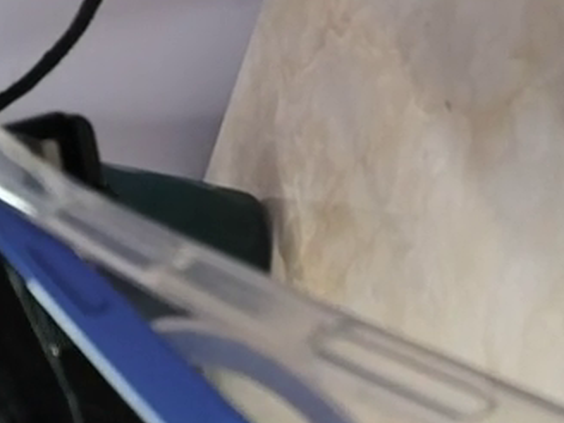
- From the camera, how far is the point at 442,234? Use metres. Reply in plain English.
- The point at 442,234 is at a depth of 0.268 m.
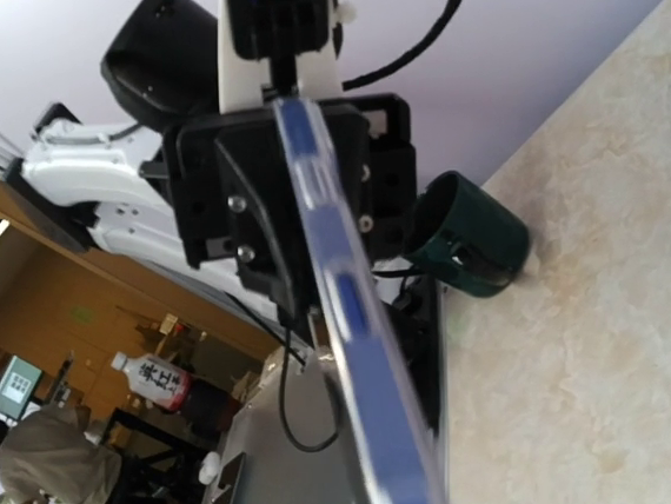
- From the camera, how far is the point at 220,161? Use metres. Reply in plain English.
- The point at 220,161 is at a depth of 0.214 m.
